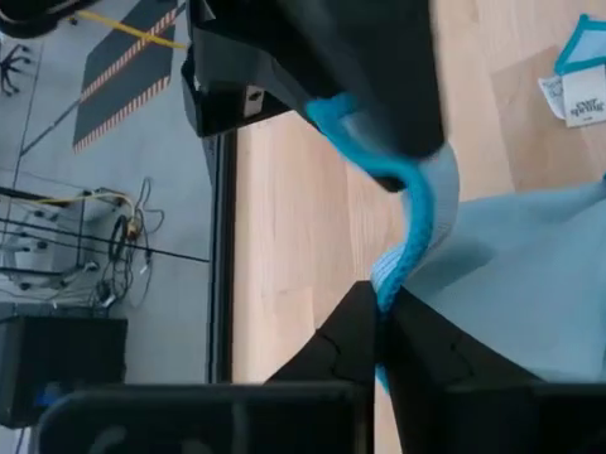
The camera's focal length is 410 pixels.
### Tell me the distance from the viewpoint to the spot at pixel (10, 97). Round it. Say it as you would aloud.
Five hundred twenty-five centimetres

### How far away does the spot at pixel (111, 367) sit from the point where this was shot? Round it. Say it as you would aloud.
Two hundred twenty-eight centimetres

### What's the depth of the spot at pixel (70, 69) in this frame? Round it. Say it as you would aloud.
Four hundred thirteen centimetres

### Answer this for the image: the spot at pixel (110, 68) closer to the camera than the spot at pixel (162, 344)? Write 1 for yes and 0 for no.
0

